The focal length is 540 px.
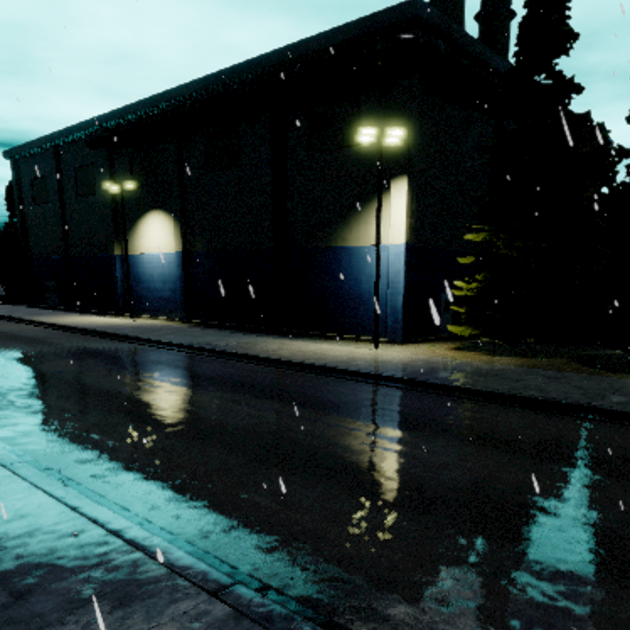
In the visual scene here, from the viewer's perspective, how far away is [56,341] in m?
30.1

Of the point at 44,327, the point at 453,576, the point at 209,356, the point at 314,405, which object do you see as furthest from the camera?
the point at 44,327

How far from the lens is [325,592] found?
552cm

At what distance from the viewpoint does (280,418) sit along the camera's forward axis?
13.3 metres

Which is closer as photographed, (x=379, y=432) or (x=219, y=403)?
(x=379, y=432)

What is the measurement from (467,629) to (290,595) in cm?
190

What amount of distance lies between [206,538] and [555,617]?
14.3ft

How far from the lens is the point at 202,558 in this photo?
621cm

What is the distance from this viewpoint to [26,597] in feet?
16.9

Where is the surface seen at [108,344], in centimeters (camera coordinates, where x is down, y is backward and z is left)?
(176, -2879, 1047)

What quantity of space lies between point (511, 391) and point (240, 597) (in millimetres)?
12247

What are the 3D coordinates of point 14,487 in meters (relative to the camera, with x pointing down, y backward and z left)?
(2.63, -8.13, 4.46)

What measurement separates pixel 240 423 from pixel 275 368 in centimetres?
851

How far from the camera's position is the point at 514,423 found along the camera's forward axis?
1267cm

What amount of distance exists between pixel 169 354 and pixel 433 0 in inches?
1348

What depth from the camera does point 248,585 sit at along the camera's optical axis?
18.3 feet

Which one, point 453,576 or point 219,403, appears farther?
point 219,403

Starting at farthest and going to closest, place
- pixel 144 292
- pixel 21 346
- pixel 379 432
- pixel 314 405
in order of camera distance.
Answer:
pixel 144 292 > pixel 21 346 > pixel 314 405 > pixel 379 432

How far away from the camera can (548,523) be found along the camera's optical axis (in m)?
7.07

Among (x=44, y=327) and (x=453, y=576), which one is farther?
(x=44, y=327)

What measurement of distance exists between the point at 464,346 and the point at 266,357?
11.6 m

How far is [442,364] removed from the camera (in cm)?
2064

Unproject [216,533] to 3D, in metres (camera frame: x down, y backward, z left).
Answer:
(2.96, -7.03, 1.33)
